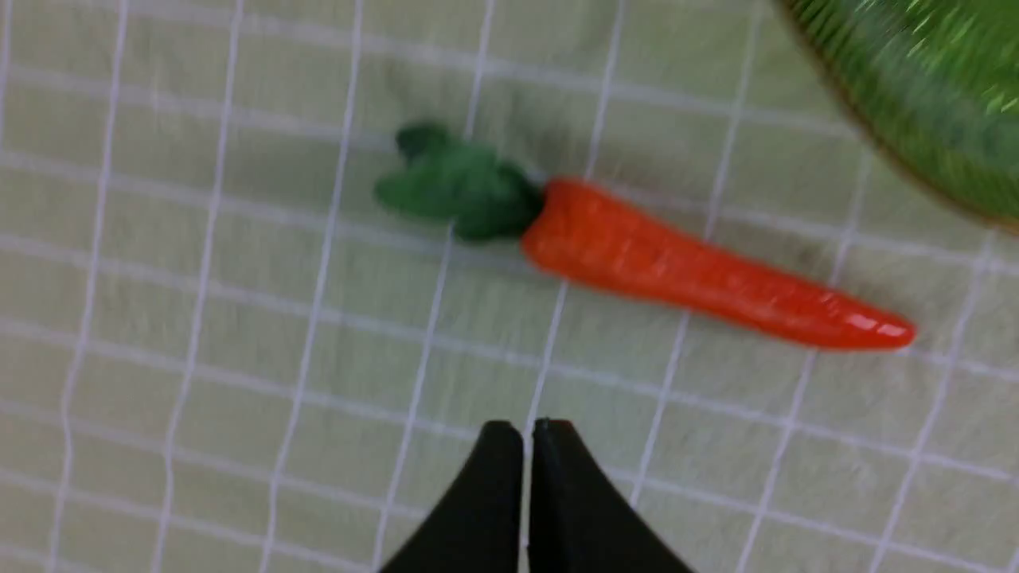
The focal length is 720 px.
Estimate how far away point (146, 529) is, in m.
0.32
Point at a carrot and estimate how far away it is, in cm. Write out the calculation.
Pixel: (592, 241)
Endpoints: (407, 165), (884, 349)
Apparent size = sqrt((884 - 407)**2 + (349 - 165)**2) = 511 px
True size ~ 18.3 cm
Distance from the camera = focal length * true size / apparent size = 720 * 18.3 / 511 = 25.8 cm
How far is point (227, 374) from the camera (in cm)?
29.9
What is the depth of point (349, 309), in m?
0.29
